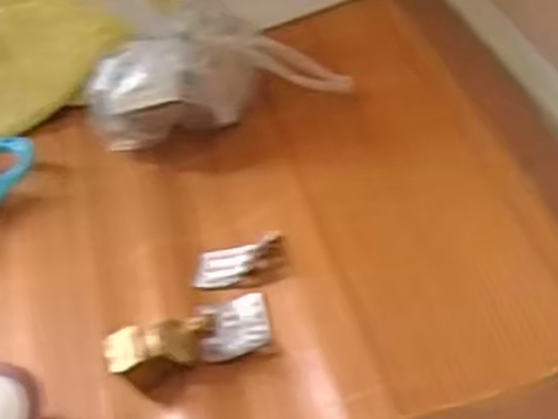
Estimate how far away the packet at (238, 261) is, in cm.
94.5
